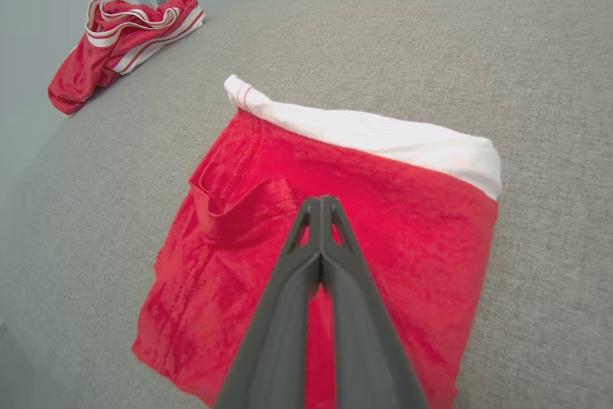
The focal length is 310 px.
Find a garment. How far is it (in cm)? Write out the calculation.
Location: (130, 28)
Edges: (90, 1), (135, 67)
Span in pixels = √((135 - 90)² + (67 - 1)²) = 80 px
Real span ≈ 10.9 cm
Distance = focal length × real span / span in pixels = 310 × 10.9 / 80 = 42.2 cm
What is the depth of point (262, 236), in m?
0.15
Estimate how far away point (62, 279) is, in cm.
28.6
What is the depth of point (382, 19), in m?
0.29
